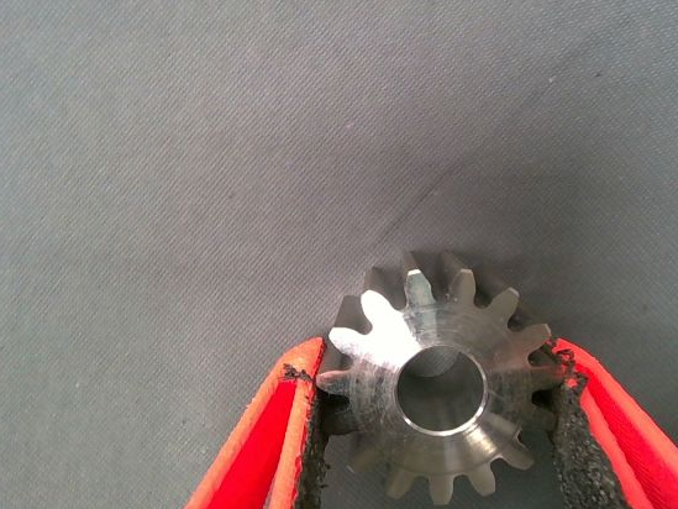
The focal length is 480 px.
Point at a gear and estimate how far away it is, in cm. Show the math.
Pixel: (440, 382)
Endpoints: (386, 487), (492, 274)
Size in pixels = √((492 − 386)² + (487 − 274)²) = 238 px
Actual size ≈ 4.3 cm
Depth = focal length × actual size ÷ size in pixels = 480 × 4.3 ÷ 238 = 8.7 cm
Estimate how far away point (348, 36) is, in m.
0.096
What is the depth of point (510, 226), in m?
0.100
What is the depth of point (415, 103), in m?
0.098
